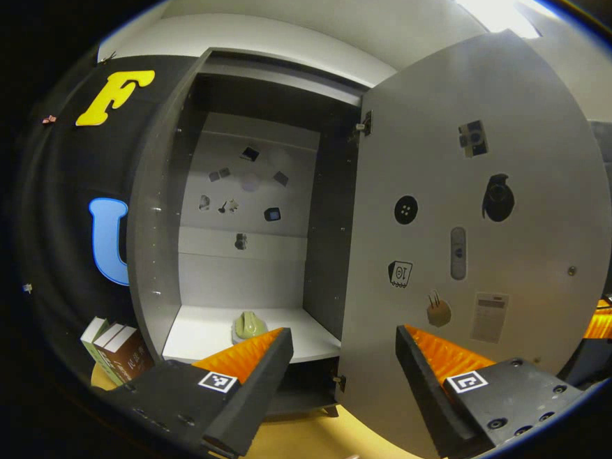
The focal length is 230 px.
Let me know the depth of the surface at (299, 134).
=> I'd say 25.2 inches.
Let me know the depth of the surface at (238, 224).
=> The depth is 23.7 inches.
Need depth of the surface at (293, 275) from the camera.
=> Somewhere near 25.3 inches.
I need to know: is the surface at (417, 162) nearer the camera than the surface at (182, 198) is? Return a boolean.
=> true
